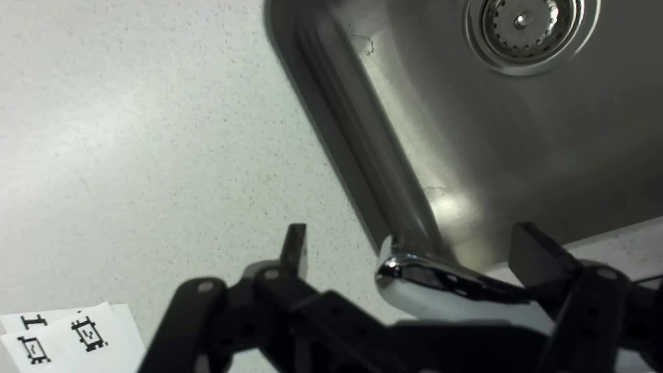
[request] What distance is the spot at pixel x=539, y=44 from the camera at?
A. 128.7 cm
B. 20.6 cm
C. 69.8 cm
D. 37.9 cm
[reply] D. 37.9 cm
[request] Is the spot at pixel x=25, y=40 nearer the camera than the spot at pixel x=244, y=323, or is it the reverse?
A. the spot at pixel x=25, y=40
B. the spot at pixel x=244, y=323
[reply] B. the spot at pixel x=244, y=323
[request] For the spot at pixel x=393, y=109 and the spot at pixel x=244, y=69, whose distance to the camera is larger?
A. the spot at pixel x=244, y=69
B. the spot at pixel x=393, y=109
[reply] B. the spot at pixel x=393, y=109
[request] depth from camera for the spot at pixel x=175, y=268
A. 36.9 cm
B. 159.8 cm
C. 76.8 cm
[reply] A. 36.9 cm
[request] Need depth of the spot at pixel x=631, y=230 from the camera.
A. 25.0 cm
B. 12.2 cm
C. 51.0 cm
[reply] A. 25.0 cm
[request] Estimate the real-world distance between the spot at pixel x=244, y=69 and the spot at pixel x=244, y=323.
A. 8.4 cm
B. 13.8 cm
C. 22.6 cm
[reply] C. 22.6 cm
